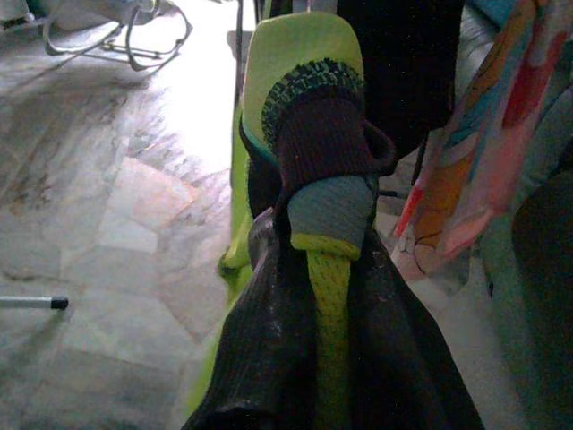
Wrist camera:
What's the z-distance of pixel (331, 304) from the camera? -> 6 centimetres.
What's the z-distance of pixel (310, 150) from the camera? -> 7 centimetres.
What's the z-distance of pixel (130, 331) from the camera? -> 77 centimetres.
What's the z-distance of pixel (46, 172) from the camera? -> 110 centimetres.
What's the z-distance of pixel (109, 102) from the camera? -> 142 centimetres.
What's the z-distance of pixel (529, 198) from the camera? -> 63 centimetres.
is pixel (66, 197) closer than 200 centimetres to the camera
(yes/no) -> Yes.
